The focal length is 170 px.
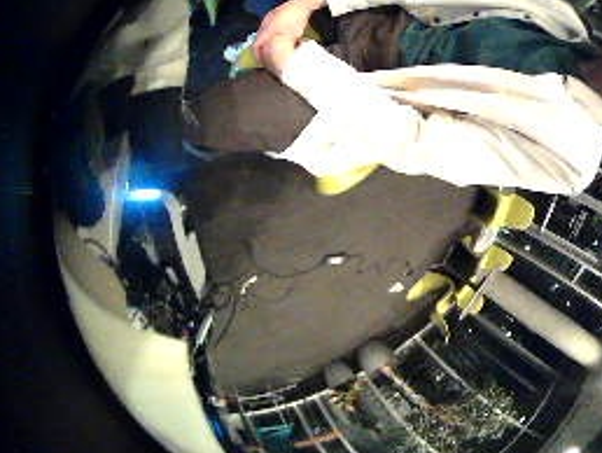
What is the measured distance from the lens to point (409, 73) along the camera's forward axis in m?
0.17

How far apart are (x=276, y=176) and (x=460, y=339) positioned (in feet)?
18.15

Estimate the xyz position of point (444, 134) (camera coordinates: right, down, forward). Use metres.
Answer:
(0.209, -0.141, 0.180)

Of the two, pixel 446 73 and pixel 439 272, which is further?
pixel 439 272

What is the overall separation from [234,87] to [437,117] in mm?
377

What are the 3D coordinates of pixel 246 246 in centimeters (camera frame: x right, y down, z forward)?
(-32.9, 11.9, 108.8)

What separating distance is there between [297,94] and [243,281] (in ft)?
3.84

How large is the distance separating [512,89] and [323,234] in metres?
1.13

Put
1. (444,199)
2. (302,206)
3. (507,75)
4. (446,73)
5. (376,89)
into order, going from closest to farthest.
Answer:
(507,75) → (446,73) → (376,89) → (302,206) → (444,199)

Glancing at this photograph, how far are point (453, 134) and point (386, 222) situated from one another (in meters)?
1.18

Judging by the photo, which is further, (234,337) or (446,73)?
(234,337)

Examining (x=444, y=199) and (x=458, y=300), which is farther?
(x=458, y=300)

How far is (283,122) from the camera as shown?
31.0 centimetres

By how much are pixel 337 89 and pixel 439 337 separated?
5030 millimetres

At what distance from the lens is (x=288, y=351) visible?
1809mm

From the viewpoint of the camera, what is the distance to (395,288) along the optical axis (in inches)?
69.43

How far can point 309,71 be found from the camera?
22.6 centimetres

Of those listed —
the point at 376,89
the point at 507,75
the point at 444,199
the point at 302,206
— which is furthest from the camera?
the point at 444,199

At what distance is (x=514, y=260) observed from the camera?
1826 mm

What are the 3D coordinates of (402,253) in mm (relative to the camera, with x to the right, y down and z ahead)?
(955, 290, 1505)

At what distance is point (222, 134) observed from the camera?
0.33 metres

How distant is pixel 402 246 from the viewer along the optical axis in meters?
1.46

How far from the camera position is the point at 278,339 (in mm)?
1647
